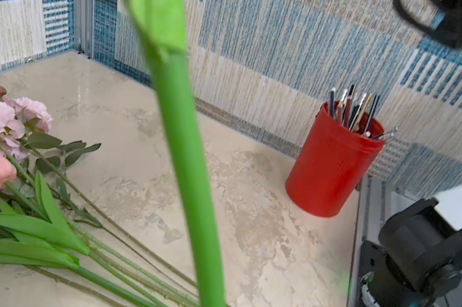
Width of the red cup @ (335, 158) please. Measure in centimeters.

10.1 cm.

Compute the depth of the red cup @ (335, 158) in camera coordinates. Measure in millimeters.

514 mm.

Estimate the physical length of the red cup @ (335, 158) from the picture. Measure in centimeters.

15.1 cm.

